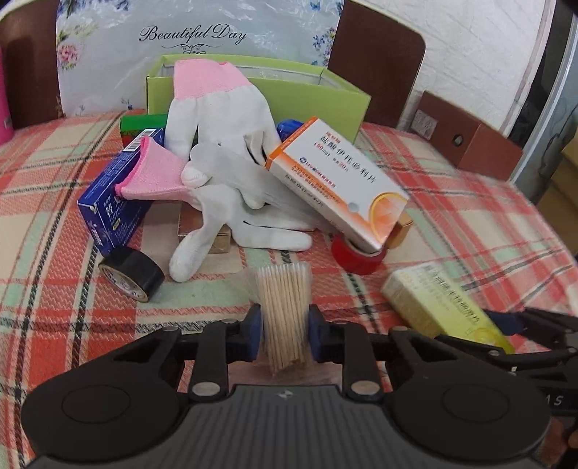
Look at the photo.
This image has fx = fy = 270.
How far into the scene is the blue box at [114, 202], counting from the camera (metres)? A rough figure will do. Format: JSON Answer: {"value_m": 0.16}
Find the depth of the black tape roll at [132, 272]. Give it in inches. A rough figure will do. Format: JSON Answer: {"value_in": 6}
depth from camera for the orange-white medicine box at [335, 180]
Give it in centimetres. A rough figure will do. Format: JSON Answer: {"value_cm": 21}
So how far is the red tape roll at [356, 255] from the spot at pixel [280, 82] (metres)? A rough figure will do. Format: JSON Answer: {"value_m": 0.21}
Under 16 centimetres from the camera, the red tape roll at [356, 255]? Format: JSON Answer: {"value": false}
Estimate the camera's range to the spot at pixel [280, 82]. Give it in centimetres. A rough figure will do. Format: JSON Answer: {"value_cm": 27}
